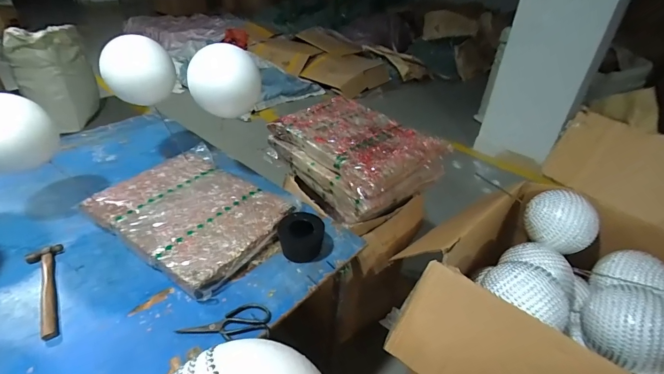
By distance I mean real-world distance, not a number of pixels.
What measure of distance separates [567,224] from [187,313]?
1.114 m

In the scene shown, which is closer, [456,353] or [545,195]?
[456,353]

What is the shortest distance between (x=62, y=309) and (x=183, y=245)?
270 mm

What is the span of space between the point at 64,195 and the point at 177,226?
0.456 meters

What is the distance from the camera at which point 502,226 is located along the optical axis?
1285 mm

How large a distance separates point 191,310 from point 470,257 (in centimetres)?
89.3

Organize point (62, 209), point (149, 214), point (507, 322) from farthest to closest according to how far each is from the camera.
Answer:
1. point (62, 209)
2. point (149, 214)
3. point (507, 322)

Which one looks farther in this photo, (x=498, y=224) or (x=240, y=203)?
(x=498, y=224)

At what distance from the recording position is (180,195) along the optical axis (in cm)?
101.0

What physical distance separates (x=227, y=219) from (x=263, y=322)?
304mm

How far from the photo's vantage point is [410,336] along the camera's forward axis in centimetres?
84.4

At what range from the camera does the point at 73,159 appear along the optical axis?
1266 millimetres

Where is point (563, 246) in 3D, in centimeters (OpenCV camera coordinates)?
(75.2, 19.3, 112.4)

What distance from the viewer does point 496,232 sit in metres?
1.281

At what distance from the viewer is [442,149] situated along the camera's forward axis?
1.153 meters

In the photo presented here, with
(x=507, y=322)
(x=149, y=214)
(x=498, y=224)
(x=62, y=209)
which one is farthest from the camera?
(x=498, y=224)

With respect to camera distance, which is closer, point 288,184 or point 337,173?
point 337,173

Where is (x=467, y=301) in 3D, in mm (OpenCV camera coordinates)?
(328, 277, 838)

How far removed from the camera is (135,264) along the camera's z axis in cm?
87.4

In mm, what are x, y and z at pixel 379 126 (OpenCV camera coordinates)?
(175, -223, 1271)

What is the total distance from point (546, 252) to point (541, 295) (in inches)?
11.25

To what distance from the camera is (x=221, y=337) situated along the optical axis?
27.77 inches

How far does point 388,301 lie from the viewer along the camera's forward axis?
1499 mm
